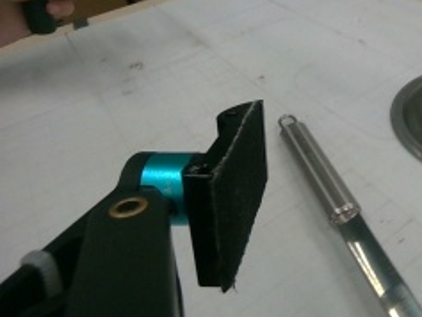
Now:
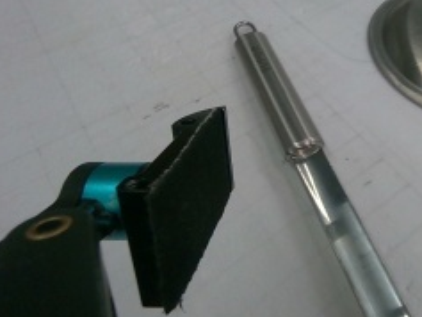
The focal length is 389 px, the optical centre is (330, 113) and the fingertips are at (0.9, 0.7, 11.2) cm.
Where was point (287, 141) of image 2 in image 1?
[329, 209]
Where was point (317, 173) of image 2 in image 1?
[357, 232]
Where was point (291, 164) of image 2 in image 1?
[334, 228]
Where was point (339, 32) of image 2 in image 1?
[366, 117]
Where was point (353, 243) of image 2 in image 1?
[392, 289]
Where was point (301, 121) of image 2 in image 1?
[340, 191]
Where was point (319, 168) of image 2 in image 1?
[358, 228]
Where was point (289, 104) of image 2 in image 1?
[328, 178]
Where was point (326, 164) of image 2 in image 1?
[364, 226]
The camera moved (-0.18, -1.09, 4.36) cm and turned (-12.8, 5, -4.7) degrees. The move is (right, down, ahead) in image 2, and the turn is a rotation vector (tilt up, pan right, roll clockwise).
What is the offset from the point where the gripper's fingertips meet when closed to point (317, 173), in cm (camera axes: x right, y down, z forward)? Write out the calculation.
Same point in image 1: (357, 232)
Lens distortion: small
With the camera's turn undone = (357, 232) rotated by (12.8, -5, 4.7) degrees = (317, 142)
Parallax in y = 142 - 173 = -31 px
Pixels from centre = 142 - 113 = 29 px
Depth = (focal length * move down - pixels from centre * move ahead) / parallax = (389 * (-1.09) - 29 * 4.36) / (-31) = (-424.01 - 126.44) / (-31) = -550.45 / (-31) = 17.8 cm
Right of the camera = (x - centre x) * depth / focal length = (317 - 330) * 17.8 / 389 = -0.6 cm
Down from the camera = (y - centre y) * depth / focal length = (173 - 113) * 17.8 / 389 = 2.7 cm
Offset = (right, down, depth) - fingertips = (-0.6, 2.7, 17.8) - (0.9, 0.7, 11.2) = (-1.5, 2.0, 6.6) cm
Between the fingers? no
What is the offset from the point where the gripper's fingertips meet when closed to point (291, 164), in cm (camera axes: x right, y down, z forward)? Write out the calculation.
Same point in image 1: (334, 228)
Lens distortion: small
With the camera's turn undone = (334, 228) rotated by (12.8, -5, 4.7) degrees = (295, 137)
Parallax in y = 137 - 164 = -27 px
Pixels from centre = 137 - 113 = 24 px
Depth = (focal length * move down - pixels from centre * move ahead) / parallax = (389 * (-1.09) - 24 * 4.36) / (-27) = (-424.01 - 104.64) / (-27) = -528.65 / (-27) = 19.6 cm
Right of the camera = (x - centre x) * depth / focal length = (291 - 330) * 19.6 / 389 = -2.0 cm
Down from the camera = (y - centre y) * depth / focal length = (164 - 113) * 19.6 / 389 = 2.6 cm
Offset = (right, down, depth) - fingertips = (-2.0, 2.6, 19.6) - (0.9, 0.7, 11.2) = (-2.9, 1.9, 8.4) cm
Between the fingers? no
